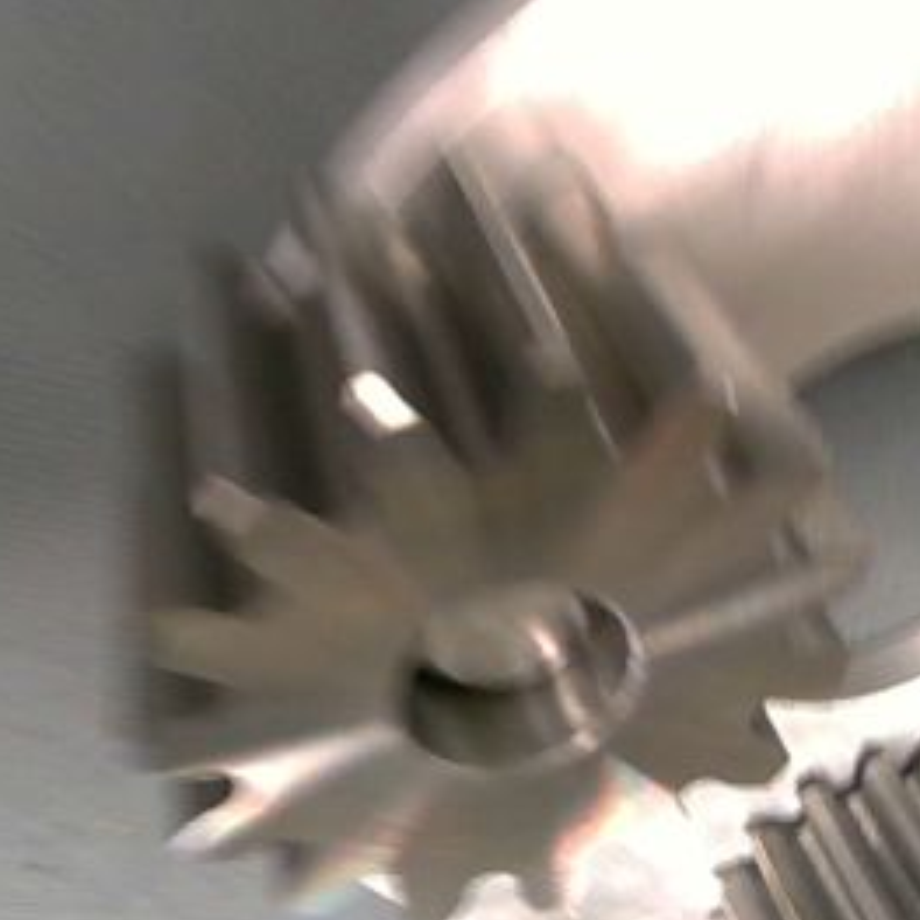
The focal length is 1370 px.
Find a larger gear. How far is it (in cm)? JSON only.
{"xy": [529, 557], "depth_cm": 8.2}
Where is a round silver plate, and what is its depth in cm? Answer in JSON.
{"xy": [918, 78], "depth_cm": 10.8}
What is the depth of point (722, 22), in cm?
10.1
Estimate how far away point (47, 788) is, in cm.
13.6
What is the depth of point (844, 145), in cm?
11.0
